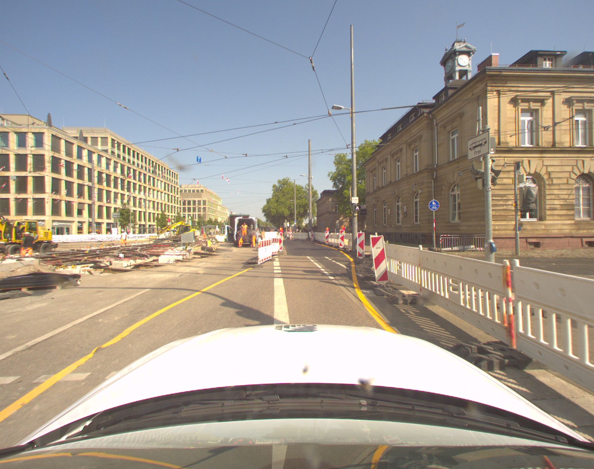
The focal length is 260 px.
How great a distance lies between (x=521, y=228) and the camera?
1285 cm

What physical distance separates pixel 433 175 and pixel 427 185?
893 mm

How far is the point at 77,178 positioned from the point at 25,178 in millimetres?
7395

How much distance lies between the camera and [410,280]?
18.5 ft

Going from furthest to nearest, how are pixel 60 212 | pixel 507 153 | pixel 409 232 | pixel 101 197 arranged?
1. pixel 101 197
2. pixel 60 212
3. pixel 409 232
4. pixel 507 153

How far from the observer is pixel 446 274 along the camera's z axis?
164 inches

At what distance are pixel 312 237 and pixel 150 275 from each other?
76.7ft

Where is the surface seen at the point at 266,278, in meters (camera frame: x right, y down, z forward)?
(-0.91, 1.27, 7.55)

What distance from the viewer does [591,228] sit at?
15465 millimetres

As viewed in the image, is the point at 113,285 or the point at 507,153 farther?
the point at 507,153

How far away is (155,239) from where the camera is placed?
4296 centimetres

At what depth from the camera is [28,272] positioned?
771 centimetres

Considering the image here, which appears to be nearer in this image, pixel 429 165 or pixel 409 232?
pixel 429 165

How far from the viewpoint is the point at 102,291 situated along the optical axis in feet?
19.9

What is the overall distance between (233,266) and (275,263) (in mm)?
1800

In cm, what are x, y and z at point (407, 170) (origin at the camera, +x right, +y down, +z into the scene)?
(1015, -583, 2348)

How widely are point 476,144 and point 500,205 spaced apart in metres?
12.7

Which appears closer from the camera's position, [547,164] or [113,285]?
[113,285]

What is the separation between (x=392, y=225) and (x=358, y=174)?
2923 centimetres

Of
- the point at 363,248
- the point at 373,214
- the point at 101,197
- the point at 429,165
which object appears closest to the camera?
the point at 363,248

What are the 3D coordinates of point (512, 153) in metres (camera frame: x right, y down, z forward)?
(12.59, -4.69, 15.02)

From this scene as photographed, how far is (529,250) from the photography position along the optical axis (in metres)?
14.7

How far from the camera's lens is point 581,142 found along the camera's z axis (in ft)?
51.2
